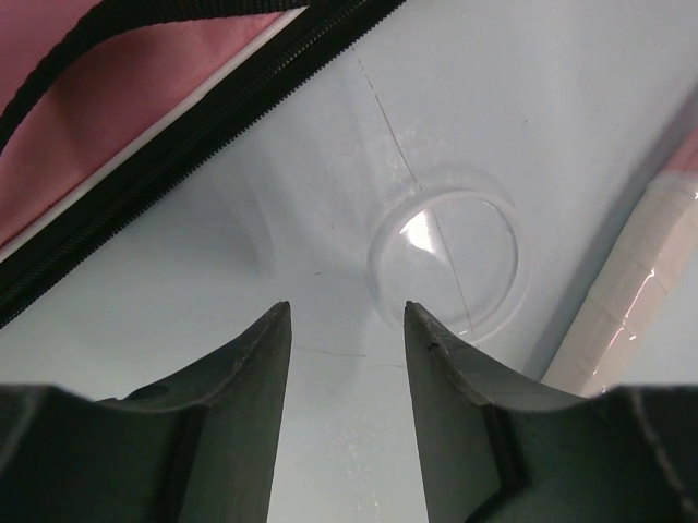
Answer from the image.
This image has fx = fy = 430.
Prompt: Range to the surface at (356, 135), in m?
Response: 0.155 meters

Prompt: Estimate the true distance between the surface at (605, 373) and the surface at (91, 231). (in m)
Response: 0.206 meters

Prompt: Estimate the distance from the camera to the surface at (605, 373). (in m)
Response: 0.180 meters

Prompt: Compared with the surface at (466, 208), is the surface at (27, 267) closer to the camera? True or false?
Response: True

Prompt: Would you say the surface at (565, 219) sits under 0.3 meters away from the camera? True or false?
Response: True

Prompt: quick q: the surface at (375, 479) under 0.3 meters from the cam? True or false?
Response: True

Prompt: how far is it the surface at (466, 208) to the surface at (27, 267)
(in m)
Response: 0.156 meters

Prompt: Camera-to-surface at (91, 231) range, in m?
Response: 0.138 meters

